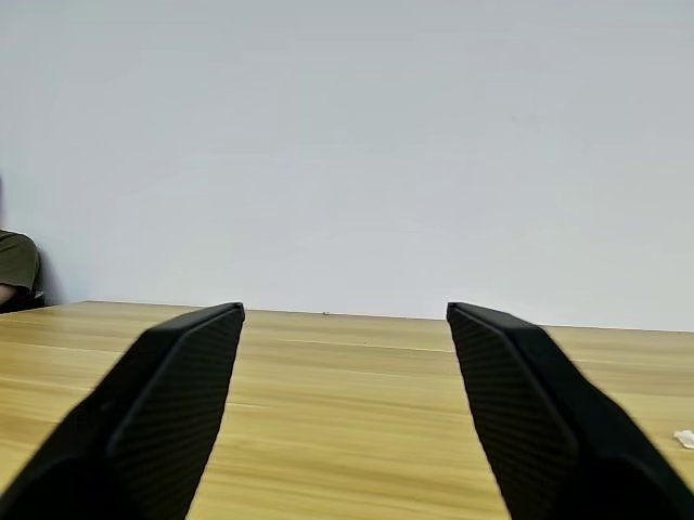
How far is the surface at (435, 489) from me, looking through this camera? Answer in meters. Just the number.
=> 0.226
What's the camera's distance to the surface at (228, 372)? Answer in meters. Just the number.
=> 0.090
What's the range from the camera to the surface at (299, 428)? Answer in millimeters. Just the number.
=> 297
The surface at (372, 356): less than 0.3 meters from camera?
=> no
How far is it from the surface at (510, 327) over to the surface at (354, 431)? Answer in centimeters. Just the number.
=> 25.4
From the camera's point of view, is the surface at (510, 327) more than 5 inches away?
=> no
